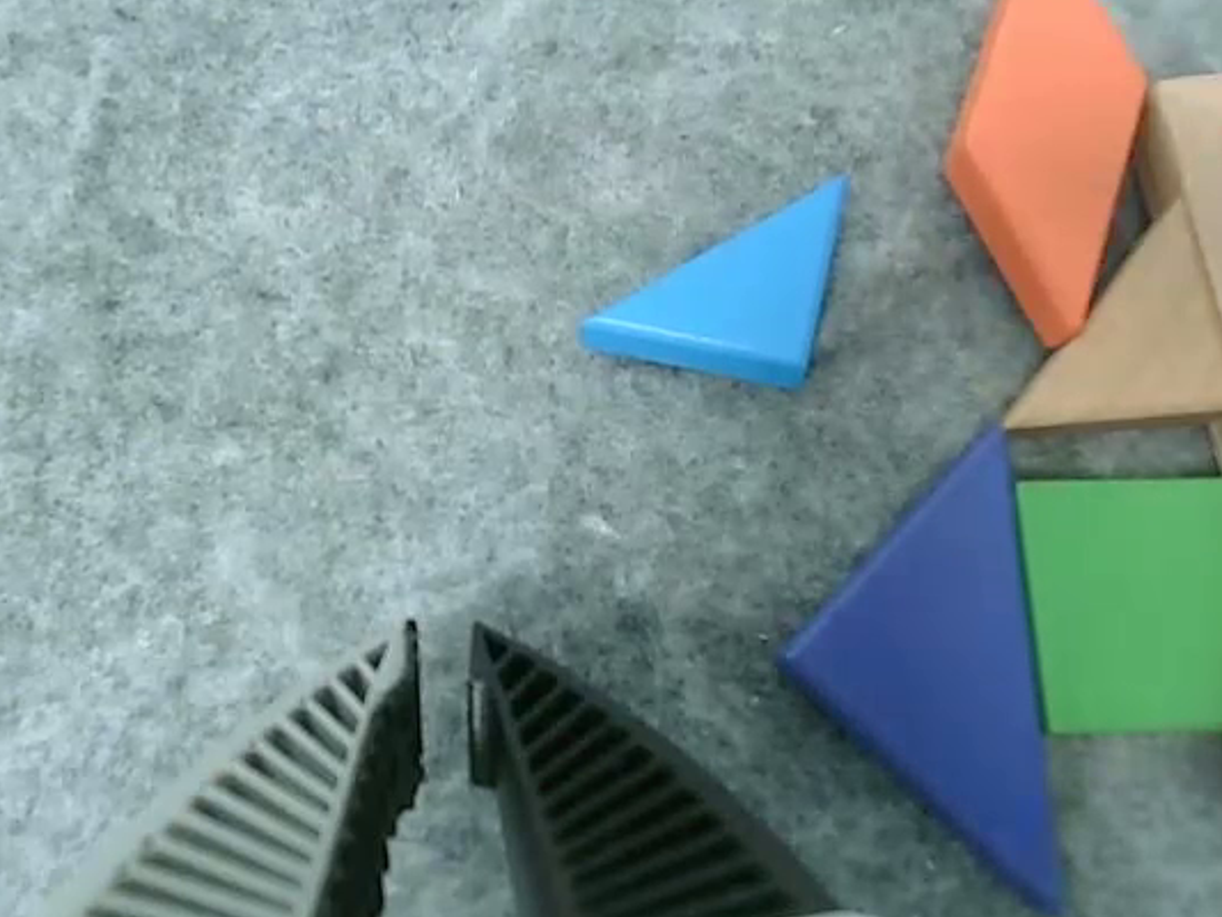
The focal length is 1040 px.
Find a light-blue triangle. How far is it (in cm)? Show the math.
Location: (723, 306)
Edges: (708, 250), (788, 386)
Size in the image = sqrt((788 - 708)^2 + (386 - 250)^2) = 158 px
Real size ≈ 2.5 cm
Distance from the camera = focal length * real size / size in the image = 1040 * 2.5 / 158 = 16.5 cm
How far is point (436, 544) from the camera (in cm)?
16.2
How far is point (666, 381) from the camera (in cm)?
16.7
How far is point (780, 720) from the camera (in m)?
0.16
